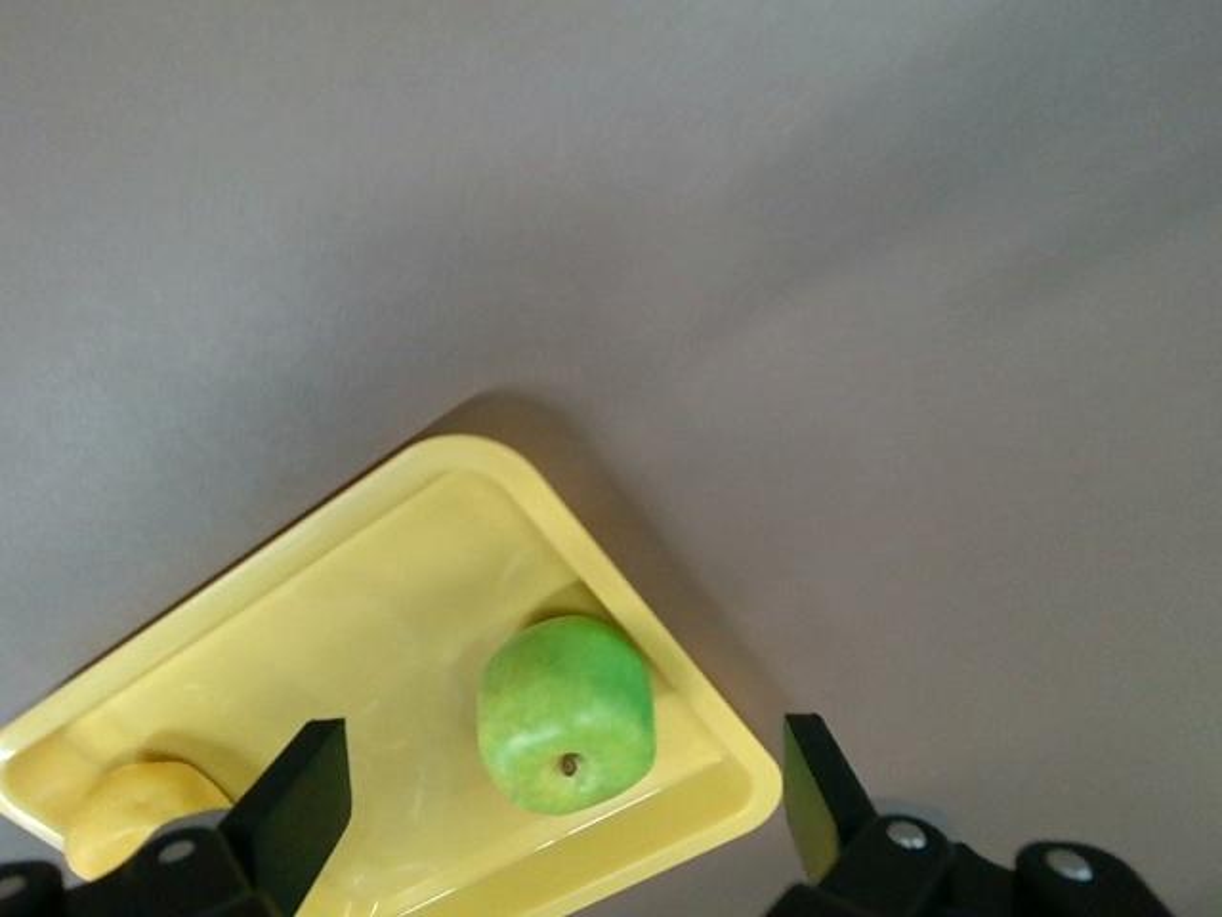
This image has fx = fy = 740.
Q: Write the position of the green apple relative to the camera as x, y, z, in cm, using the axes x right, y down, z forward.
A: (-2.0, 9.9, 30.5)
